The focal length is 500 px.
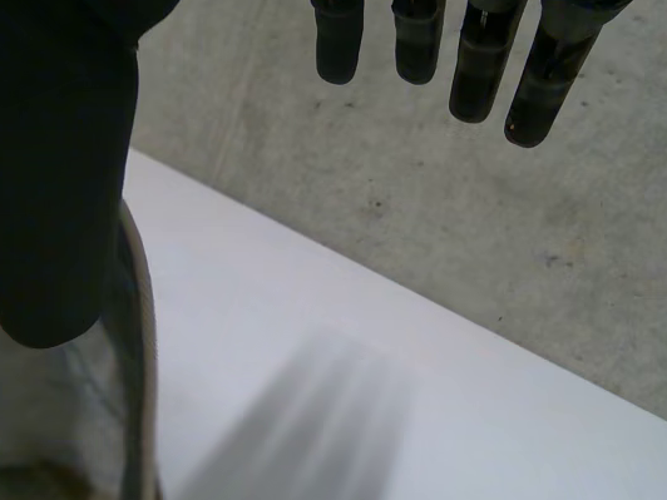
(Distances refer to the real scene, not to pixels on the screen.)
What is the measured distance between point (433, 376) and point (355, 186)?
0.240 m

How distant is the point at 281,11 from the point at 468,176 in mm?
280

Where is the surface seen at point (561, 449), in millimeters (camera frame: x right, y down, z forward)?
(199, 175, 433)

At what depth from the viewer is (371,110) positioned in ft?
1.832

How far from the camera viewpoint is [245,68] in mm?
589

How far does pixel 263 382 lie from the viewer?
39.6 centimetres

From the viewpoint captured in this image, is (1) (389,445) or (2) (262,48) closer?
(1) (389,445)

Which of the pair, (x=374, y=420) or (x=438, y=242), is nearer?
(x=374, y=420)

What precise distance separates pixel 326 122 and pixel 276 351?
28.3 centimetres

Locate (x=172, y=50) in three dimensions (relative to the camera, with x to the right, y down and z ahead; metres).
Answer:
(-0.201, -0.249, 0.611)

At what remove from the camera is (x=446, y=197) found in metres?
0.560

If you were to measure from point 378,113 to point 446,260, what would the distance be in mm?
185

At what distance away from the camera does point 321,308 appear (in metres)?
0.496

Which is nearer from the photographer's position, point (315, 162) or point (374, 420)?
point (374, 420)

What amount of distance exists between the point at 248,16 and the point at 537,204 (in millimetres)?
388

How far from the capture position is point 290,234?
600mm

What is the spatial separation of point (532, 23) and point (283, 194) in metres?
0.325

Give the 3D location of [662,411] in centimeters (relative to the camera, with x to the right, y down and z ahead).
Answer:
(36.5, 18.0, 55.2)

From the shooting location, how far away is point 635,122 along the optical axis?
1.596 feet

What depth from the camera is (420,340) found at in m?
0.508

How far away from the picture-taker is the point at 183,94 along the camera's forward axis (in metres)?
0.622
